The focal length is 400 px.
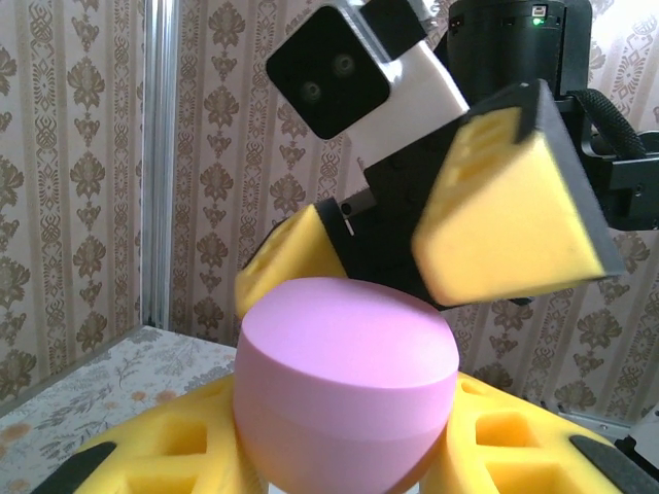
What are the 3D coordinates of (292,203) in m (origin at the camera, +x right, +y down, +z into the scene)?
(-0.073, -0.081, 0.731)

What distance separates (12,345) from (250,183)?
431mm

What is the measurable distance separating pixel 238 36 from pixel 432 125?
642 mm

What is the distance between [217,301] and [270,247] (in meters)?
0.700

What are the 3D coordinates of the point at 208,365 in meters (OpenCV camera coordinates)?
(-0.213, 0.202, 0.684)

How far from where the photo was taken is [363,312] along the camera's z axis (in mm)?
75

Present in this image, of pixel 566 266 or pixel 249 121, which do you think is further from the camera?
pixel 249 121

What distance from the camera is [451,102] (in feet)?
0.524

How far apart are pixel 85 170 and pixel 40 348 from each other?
279mm

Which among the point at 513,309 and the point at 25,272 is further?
the point at 513,309

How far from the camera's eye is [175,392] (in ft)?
1.982

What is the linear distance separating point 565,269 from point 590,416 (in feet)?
2.532

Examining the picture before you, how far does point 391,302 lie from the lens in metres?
0.082

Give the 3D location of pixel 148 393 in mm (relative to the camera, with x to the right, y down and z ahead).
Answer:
(-274, 218, 593)

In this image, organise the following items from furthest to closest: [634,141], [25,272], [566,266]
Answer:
[25,272] → [634,141] → [566,266]

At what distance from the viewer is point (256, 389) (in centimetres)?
6.0

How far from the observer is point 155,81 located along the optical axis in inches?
27.84

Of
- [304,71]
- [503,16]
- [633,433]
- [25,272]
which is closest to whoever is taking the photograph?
[304,71]

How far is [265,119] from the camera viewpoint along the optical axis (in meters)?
0.708

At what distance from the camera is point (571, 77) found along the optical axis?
0.688 feet

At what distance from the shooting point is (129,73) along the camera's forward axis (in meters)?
0.668

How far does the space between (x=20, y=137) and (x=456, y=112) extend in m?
0.579

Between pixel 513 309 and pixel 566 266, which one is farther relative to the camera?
pixel 513 309
